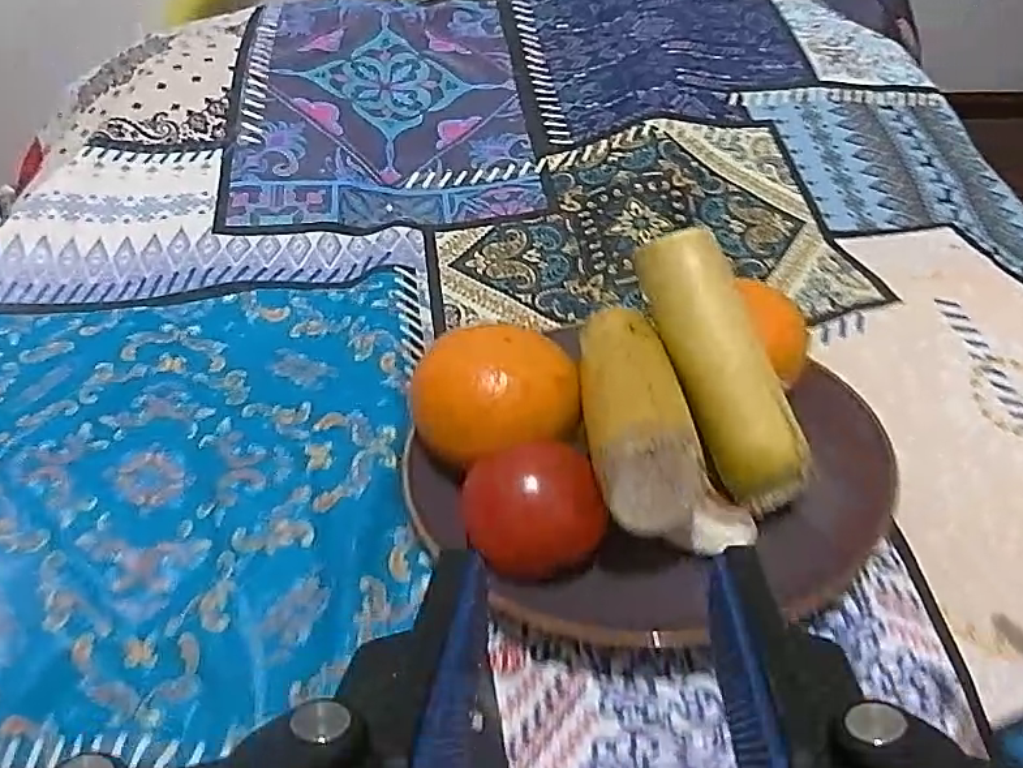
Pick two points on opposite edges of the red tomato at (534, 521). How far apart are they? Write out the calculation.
Actual size ≈ 4.4 cm
Opposite edges: (511, 449), (553, 577)
Apparent size = √((553 − 511)² + (577 − 449)²) = 135 px
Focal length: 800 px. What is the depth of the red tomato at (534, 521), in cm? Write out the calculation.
Depth = focal length × actual size ÷ apparent size = 800 × 4.4 ÷ 135 = 26.1 cm
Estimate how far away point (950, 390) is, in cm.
36.3
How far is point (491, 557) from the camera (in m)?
0.26
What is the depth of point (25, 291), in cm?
35.0
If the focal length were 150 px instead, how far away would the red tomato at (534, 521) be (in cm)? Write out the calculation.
Depth = focal length × actual size ÷ apparent size = 150 × 4.4 ÷ 135 = 4.9 cm
